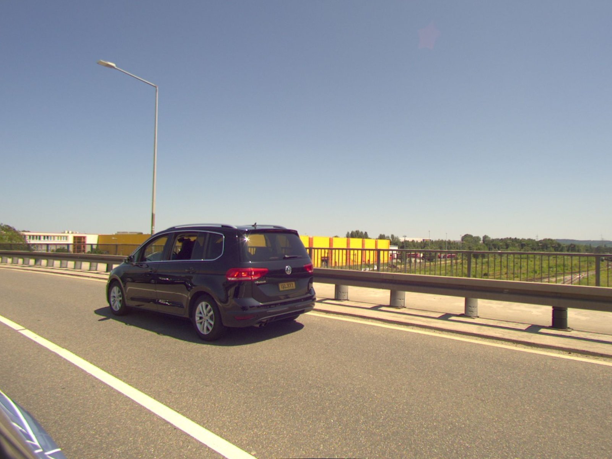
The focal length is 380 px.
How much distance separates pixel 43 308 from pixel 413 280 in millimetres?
7604

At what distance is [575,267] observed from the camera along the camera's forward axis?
7330 millimetres

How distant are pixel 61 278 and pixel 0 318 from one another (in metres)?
7.84

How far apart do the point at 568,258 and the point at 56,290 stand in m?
12.9

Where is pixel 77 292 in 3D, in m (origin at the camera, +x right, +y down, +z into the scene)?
(-6.20, 1.66, 10.72)

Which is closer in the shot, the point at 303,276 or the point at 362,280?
the point at 303,276

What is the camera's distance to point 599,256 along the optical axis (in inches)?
277

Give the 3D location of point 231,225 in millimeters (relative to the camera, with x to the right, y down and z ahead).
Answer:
(-1051, -60, 5464)

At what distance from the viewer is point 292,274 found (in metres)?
4.57

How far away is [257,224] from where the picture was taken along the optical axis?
5163 mm

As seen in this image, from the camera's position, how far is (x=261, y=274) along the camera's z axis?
4.59 meters

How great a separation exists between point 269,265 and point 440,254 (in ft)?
19.1

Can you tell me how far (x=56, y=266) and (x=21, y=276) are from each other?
453cm

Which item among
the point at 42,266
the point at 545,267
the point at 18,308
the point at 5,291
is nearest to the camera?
the point at 545,267

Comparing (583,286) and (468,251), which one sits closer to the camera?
(583,286)

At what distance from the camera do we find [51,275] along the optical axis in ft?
50.4

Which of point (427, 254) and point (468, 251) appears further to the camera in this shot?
point (427, 254)

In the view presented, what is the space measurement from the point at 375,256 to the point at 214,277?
6.27m

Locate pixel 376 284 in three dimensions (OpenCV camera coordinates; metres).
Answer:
(1.31, 0.99, 7.02)

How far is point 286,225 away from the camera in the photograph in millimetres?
6306

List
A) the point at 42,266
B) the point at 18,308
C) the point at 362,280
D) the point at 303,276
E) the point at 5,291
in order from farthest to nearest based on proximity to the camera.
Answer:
the point at 42,266 > the point at 5,291 > the point at 18,308 > the point at 362,280 > the point at 303,276

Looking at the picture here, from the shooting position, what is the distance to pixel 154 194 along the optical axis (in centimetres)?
1855

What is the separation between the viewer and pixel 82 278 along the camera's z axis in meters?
14.1
